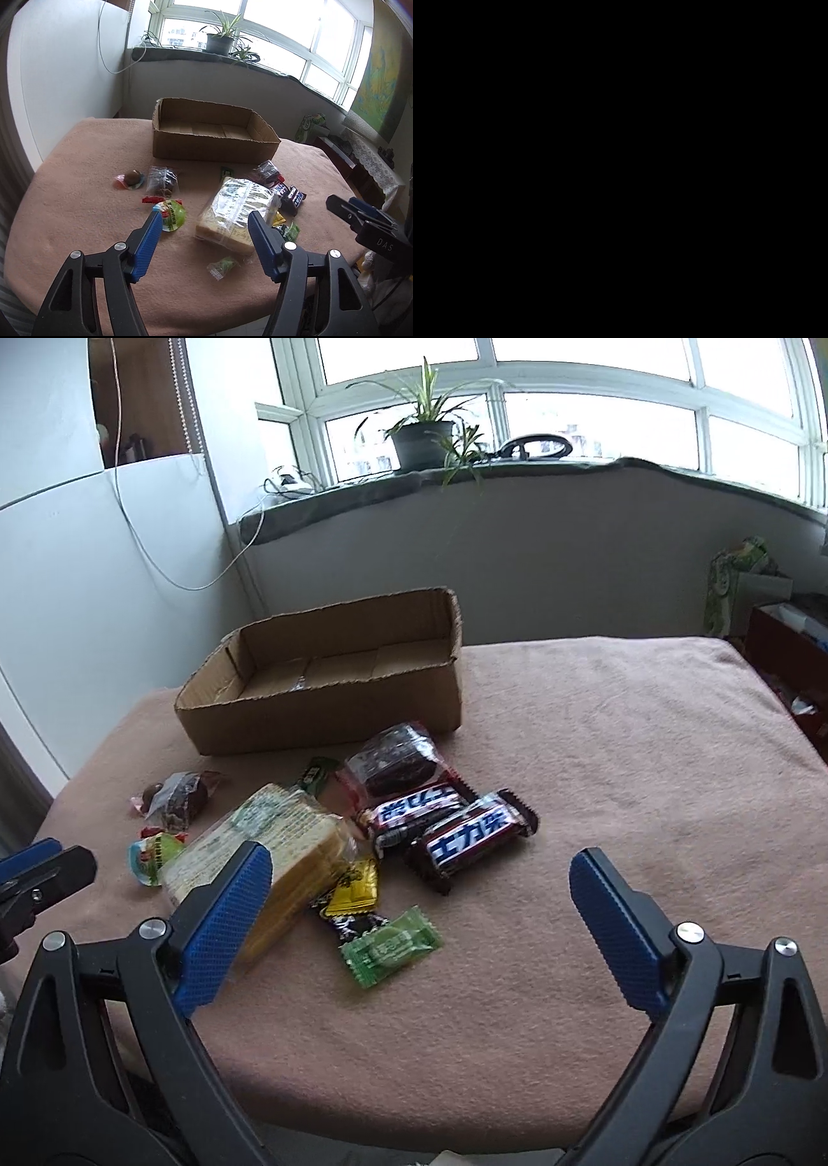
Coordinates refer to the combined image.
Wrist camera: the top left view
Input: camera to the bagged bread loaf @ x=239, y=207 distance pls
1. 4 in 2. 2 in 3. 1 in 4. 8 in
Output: 4
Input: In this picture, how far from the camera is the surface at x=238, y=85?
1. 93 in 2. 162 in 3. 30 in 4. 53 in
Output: 3
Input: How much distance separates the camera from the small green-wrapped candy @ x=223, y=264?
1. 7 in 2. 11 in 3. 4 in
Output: 1
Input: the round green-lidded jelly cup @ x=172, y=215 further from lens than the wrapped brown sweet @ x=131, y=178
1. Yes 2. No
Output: 2
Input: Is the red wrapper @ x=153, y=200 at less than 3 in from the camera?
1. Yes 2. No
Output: 2
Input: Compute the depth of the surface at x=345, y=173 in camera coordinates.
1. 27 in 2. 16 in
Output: 1
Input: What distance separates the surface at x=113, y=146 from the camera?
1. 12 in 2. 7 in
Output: 1
